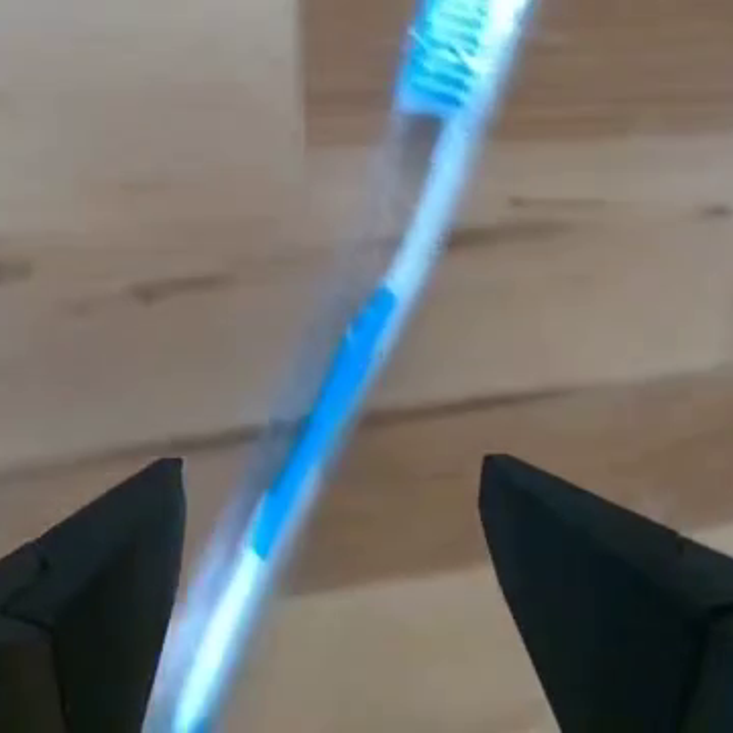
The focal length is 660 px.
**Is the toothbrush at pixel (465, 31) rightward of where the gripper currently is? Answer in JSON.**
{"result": true}

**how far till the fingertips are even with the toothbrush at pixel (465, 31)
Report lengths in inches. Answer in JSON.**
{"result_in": 1.8}

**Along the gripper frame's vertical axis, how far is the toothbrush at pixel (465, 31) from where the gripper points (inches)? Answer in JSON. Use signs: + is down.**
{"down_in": -2.8}

